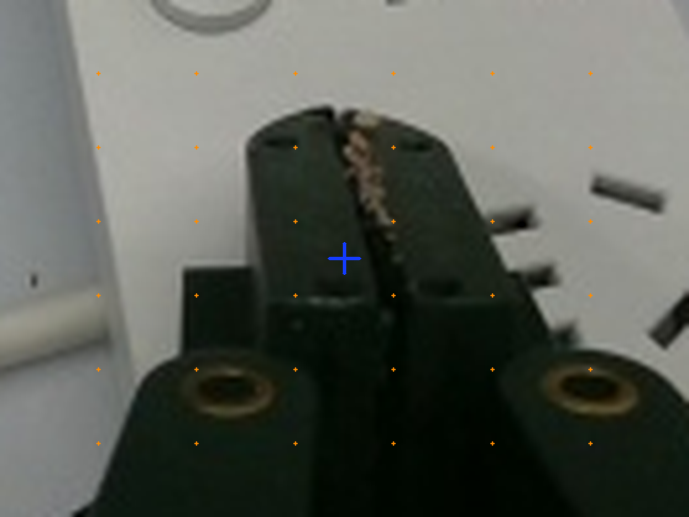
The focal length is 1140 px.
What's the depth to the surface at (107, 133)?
Maybe 10.2 centimeters.
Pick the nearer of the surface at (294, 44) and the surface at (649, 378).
The closer one is the surface at (649, 378).
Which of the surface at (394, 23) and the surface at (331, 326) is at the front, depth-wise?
The surface at (331, 326) is nearer.
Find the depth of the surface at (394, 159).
Roughly 9.6 centimeters.
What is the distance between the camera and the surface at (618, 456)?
6.7 centimeters, roughly.
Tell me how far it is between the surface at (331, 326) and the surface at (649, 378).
approx 2.1 centimeters
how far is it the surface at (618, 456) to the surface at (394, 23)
The distance is about 5.7 centimeters.
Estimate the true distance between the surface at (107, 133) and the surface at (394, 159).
Just about 2.7 centimeters.
